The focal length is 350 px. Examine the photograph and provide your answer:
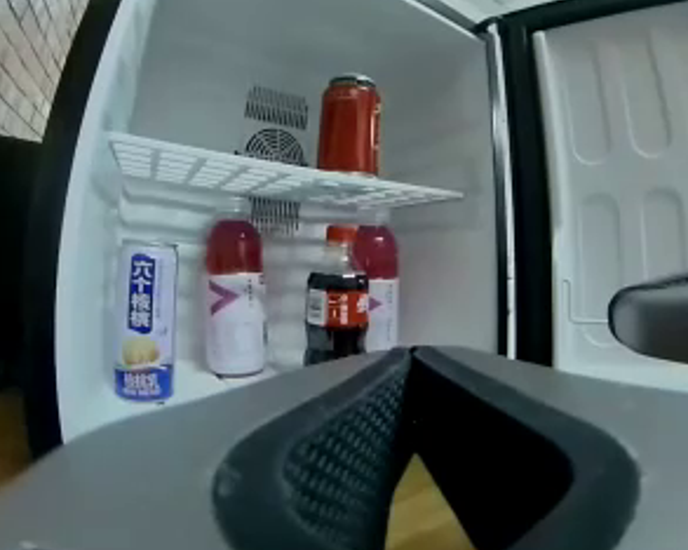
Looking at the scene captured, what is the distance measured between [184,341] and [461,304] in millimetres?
307

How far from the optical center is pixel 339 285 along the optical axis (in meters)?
0.333

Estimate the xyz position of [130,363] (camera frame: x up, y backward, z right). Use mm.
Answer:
(-77, -280, -170)

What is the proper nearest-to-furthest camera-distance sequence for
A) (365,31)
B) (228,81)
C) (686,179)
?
(686,179) < (365,31) < (228,81)

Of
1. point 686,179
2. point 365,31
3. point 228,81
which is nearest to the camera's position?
point 686,179

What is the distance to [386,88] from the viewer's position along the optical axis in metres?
0.472

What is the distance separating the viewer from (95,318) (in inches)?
9.66

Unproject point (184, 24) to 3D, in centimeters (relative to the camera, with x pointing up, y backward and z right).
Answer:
(27.2, -32.9, -19.7)

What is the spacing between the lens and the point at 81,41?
16.4 cm

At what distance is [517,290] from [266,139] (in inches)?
13.73

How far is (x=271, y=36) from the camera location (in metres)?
0.358

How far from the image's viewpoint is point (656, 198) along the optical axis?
255 millimetres

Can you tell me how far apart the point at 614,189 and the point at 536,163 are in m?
0.083

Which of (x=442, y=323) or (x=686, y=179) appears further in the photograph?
(x=442, y=323)

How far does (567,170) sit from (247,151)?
0.370m

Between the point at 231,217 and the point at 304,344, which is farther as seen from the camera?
the point at 304,344

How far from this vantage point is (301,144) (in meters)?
0.458

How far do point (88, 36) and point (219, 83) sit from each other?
0.252m

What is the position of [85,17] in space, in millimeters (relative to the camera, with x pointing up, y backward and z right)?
(145, -162, -171)

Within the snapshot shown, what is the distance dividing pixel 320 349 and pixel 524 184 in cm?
26.0

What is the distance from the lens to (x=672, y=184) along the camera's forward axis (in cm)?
24.3

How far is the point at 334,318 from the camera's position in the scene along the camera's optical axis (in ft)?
1.083

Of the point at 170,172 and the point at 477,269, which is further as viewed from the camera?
the point at 477,269
